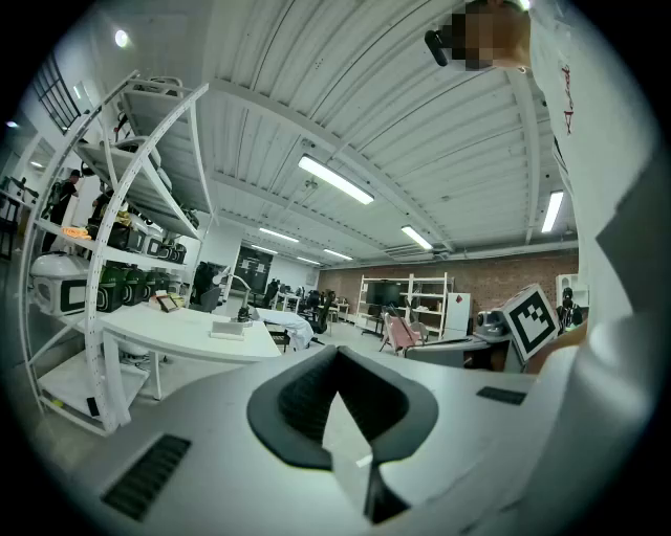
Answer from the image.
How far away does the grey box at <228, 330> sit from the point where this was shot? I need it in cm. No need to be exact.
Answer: 68
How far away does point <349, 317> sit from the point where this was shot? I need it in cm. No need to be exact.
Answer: 532
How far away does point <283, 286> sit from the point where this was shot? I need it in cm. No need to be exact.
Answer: 523
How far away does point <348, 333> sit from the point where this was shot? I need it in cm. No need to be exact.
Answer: 438
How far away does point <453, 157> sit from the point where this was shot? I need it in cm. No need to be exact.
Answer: 150
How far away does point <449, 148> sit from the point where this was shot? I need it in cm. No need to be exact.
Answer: 140
